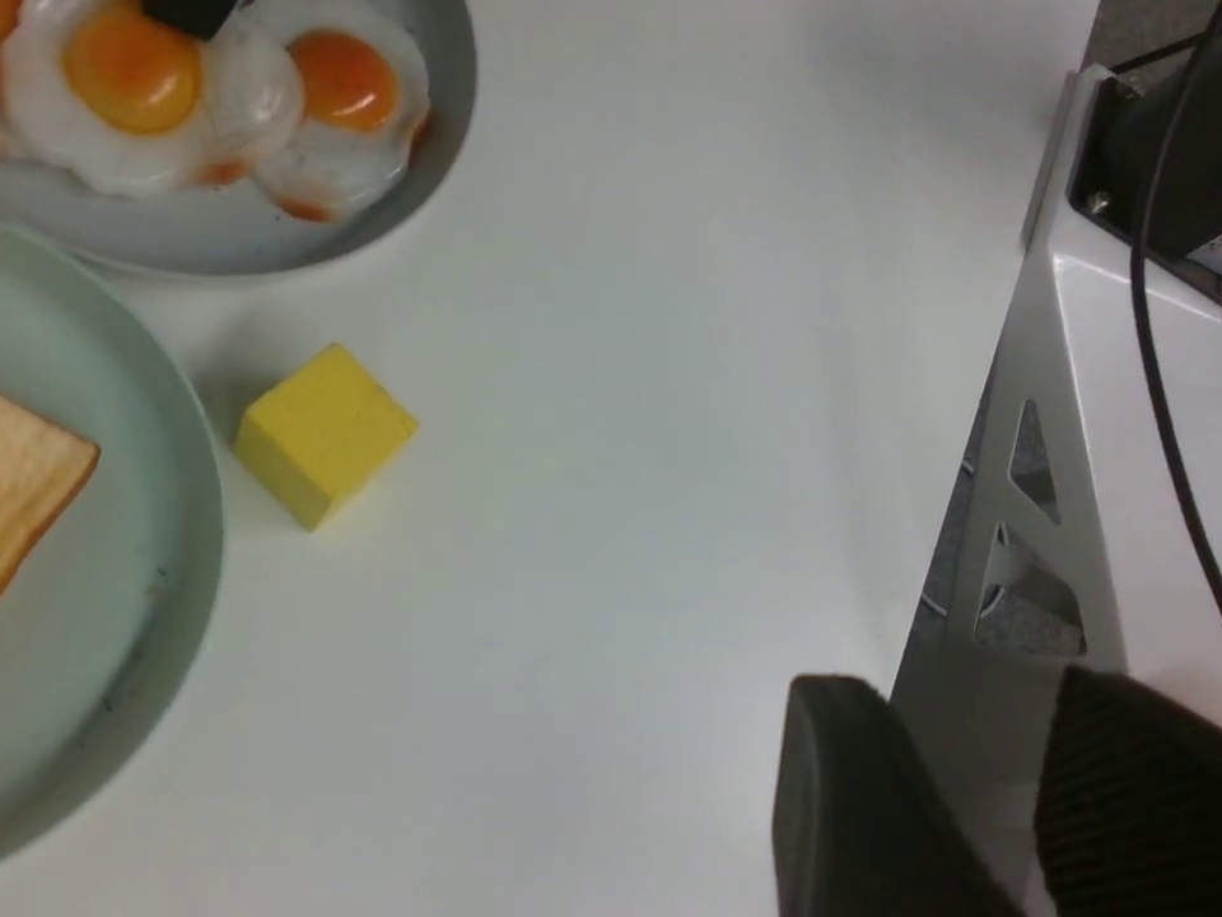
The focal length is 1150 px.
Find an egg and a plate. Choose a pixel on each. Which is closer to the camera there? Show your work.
Egg: pixel (143, 106), depth ≈ 35.5 cm
Plate: pixel (64, 676), depth ≈ 30.8 cm
Compare the depths: 30.8 < 35.5
Closer: plate
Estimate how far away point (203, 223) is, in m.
0.36
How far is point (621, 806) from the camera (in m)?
0.35
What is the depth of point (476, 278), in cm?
39.4
